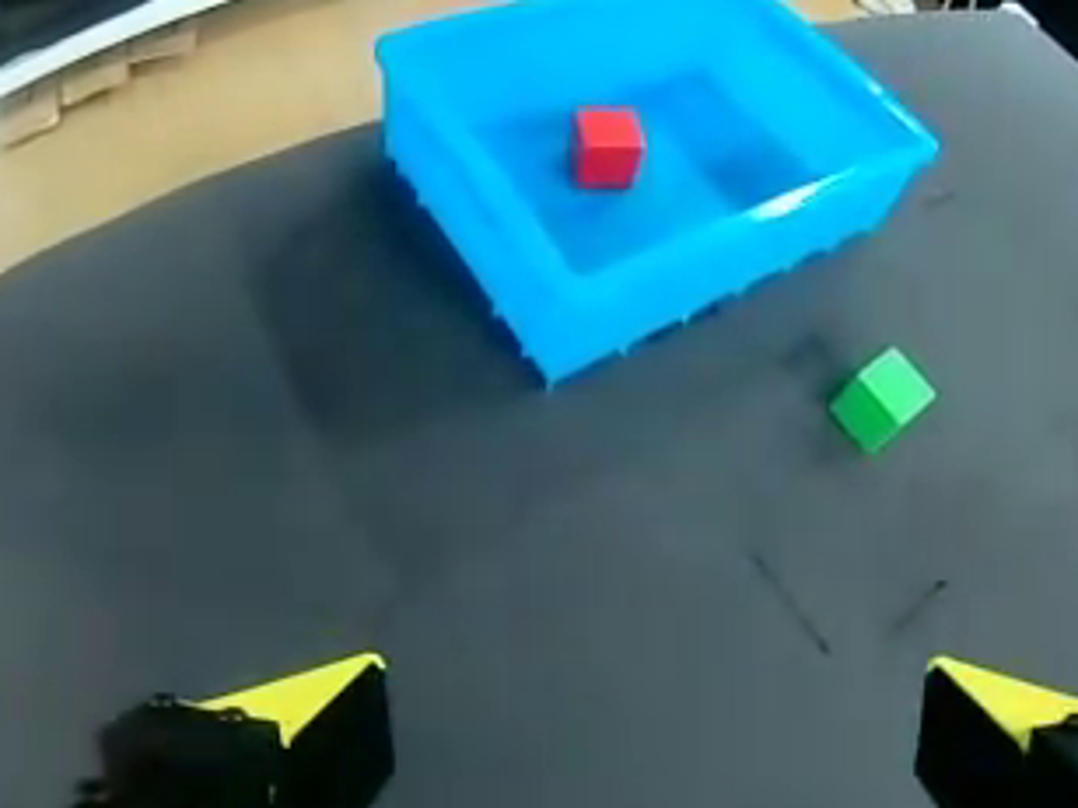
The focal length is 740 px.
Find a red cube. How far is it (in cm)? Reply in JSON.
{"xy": [607, 138], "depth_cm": 33.2}
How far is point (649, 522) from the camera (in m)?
0.28
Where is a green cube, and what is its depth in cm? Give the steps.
Position in the image: (887, 393)
Edges: (848, 429), (914, 371)
Size in pixels = √((914 - 848)² + (429 - 371)²) = 88 px
Physical size ≈ 3.9 cm
Depth = focal length · physical size / size in pixels = 740 · 3.9 / 88 = 32.8 cm
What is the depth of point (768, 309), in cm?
34.8
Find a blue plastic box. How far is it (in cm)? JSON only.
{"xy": [778, 155], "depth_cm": 40.5}
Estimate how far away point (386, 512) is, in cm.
25.5
